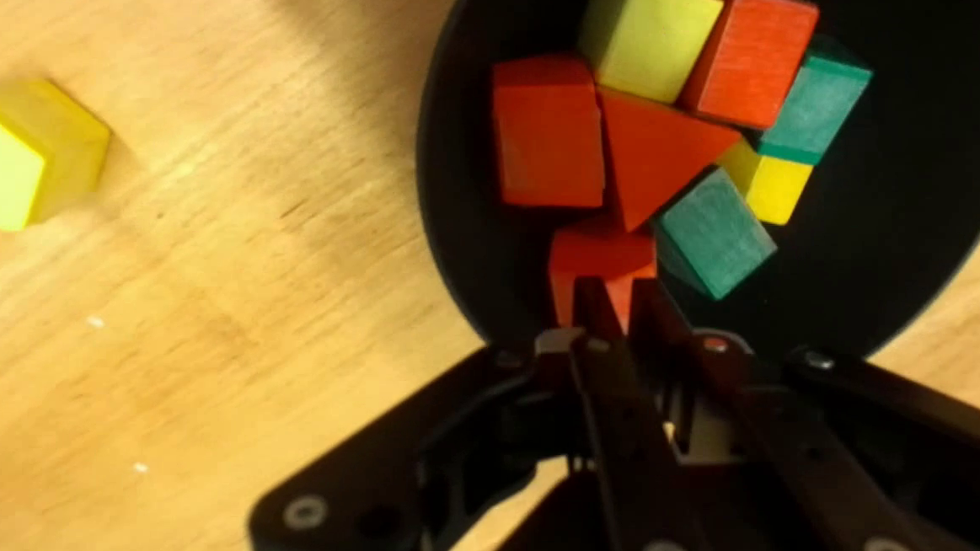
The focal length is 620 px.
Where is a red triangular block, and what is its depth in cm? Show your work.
Pixel: (666, 143)
Edges: (607, 91), (685, 185)
Apparent size = √((685 - 607)² + (185 - 91)²) = 122 px
Physical size ≈ 3.7 cm
Depth = focal length × physical size / apparent size = 620 × 3.7 / 122 = 18.8 cm
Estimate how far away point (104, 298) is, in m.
0.24
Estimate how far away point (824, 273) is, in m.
0.21
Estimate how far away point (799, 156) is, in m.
0.19
